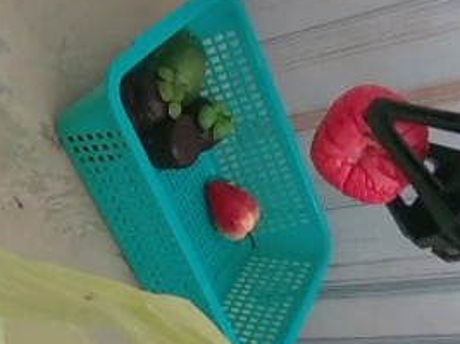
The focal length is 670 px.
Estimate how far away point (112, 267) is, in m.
0.65
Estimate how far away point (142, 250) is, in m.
0.62
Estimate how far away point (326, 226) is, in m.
0.83
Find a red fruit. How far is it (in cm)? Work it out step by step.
Location: (233, 210)
Endpoints: (206, 193), (254, 226)
Apparent size = sqrt((254 - 206)^2 + (226 - 193)^2) = 58 px
True size: about 6.8 cm
Distance = focal length * true size / apparent size = 670 * 6.8 / 58 = 78.6 cm
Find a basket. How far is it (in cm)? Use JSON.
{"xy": [255, 288], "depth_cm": 79.6}
